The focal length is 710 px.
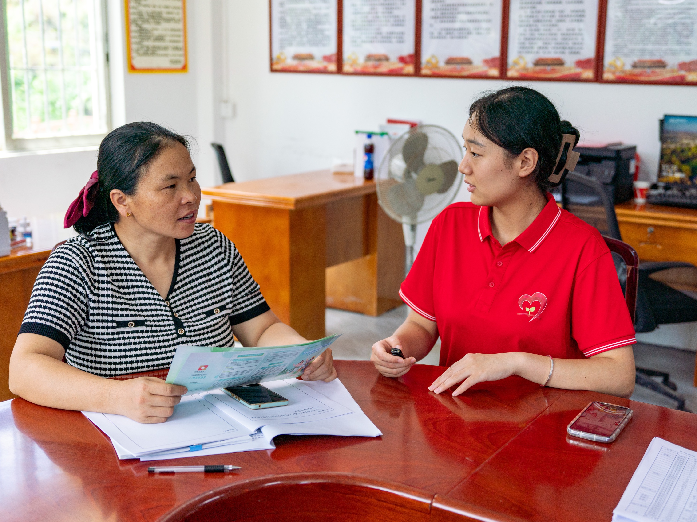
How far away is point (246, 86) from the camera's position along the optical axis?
5.31 m

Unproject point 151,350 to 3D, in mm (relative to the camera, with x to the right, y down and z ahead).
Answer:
(-440, 201, 1573)

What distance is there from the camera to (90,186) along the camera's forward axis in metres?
1.62

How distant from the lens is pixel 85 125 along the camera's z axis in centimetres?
486

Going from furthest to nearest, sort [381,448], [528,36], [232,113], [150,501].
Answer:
1. [232,113]
2. [528,36]
3. [381,448]
4. [150,501]

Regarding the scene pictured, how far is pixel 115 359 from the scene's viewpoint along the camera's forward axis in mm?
1552

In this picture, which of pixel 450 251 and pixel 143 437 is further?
pixel 450 251

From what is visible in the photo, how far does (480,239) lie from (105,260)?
0.88m

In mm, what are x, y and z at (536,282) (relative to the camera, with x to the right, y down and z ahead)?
(435, 51, 1638)

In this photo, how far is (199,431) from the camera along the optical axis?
120 cm

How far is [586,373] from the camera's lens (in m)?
1.49

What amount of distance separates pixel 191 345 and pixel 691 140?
297 centimetres

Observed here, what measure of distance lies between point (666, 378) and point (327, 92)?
287 cm

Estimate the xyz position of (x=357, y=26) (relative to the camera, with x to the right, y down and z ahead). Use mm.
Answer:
(58, -1577, 4755)

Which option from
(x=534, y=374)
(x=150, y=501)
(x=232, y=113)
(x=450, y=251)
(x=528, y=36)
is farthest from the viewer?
(x=232, y=113)

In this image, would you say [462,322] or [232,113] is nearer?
[462,322]

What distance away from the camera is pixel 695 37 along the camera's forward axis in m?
3.71

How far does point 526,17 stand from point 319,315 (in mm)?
2129

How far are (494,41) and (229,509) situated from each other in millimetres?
3792

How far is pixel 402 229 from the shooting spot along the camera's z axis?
4574mm

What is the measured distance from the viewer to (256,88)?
17.3 ft

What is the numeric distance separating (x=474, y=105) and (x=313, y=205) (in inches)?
78.6

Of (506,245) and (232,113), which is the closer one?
(506,245)
